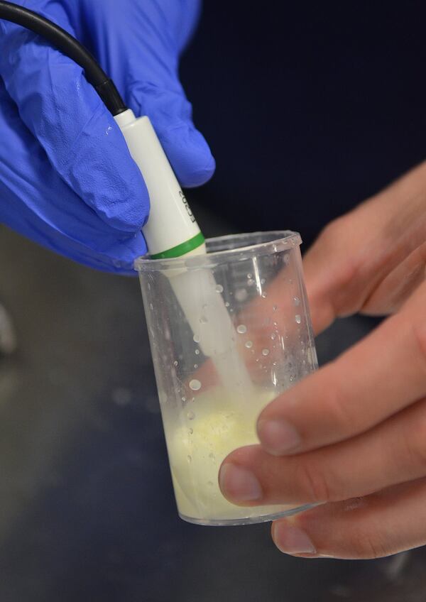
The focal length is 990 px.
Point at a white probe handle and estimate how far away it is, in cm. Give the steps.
Pixel: (162, 192)
Endpoints: (128, 108), (182, 253)
Span in pixels = sqrt((182 - 128)**2 + (253 - 108)**2) = 155 px
Physical span ~ 4.6 cm
Distance = focal length * physical span / span in pixels = 990 * 4.6 / 155 = 29.4 cm
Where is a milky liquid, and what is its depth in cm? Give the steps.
Pixel: (209, 449)
Endpoints: (201, 520), (224, 388)
Span in pixels = sqrt((224 - 201)**2 + (520 - 388)**2) = 134 px
Physical span ~ 3.7 cm
Distance = focal length * physical span / span in pixels = 990 * 3.7 / 134 = 27.3 cm
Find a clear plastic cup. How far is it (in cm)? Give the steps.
Pixel: (224, 356)
Endpoints: (203, 522), (241, 235)
Span in pixels = sqrt((241 - 203)**2 + (522 - 235)**2) = 290 px
Physical span ~ 7.9 cm
Distance = focal length * physical span / span in pixels = 990 * 7.9 / 290 = 27.0 cm
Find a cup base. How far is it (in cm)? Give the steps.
Pixel: (244, 520)
Endpoints: (183, 520), (314, 505)
Span in pixels = sqrt((314 - 183)**2 + (520 - 505)**2) = 132 px
Physical span ~ 3.6 cm
Distance = focal length * physical span / span in pixels = 990 * 3.6 / 132 = 27.0 cm
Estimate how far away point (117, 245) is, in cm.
31.9
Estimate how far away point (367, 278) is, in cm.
34.7
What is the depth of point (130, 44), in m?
0.338
